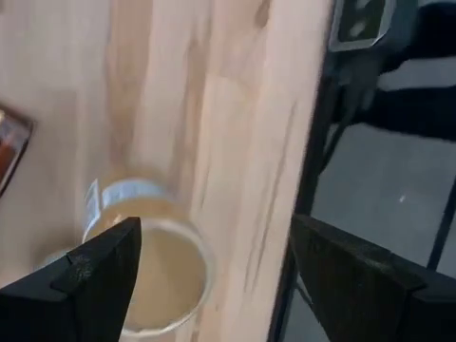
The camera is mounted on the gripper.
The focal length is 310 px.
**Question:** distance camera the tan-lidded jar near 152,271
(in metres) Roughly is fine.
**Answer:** ~0.13 m

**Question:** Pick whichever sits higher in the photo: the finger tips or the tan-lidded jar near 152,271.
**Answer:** the finger tips

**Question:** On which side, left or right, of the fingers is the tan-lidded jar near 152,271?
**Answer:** left

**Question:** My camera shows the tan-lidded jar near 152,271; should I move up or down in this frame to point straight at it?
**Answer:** down

